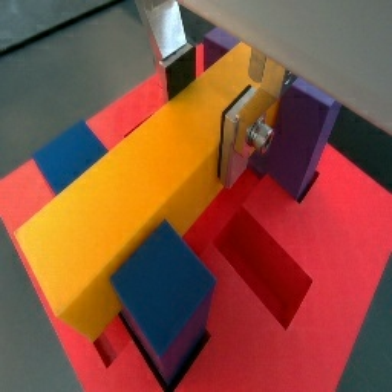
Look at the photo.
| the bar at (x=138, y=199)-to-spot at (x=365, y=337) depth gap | 0.09 metres |
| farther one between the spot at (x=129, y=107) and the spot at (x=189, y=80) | The spot at (x=129, y=107) |
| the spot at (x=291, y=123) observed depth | 0.16 metres |
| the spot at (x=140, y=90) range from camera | 0.23 metres |
